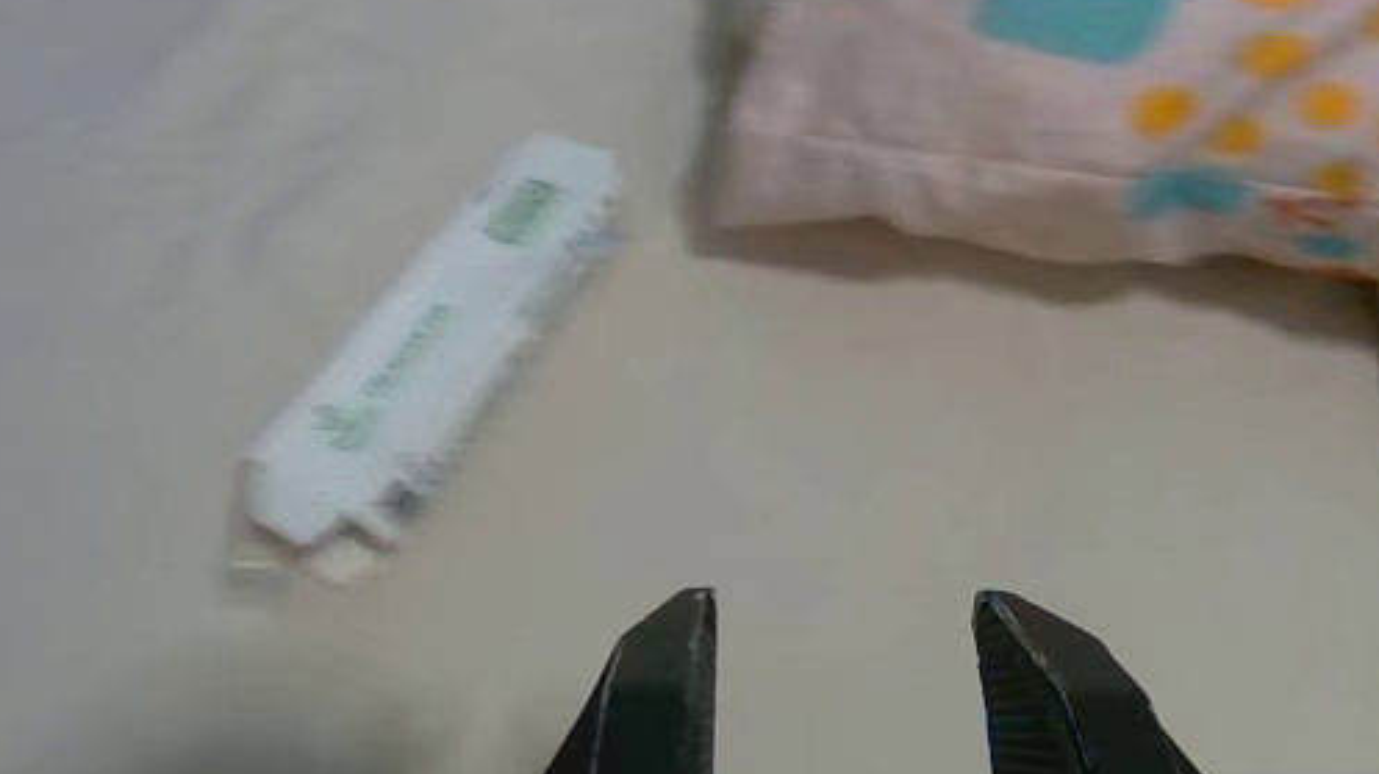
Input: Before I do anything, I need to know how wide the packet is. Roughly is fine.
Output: 5 centimetres
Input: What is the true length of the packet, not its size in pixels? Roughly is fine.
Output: 17 centimetres
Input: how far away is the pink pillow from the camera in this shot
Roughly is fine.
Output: 31 centimetres
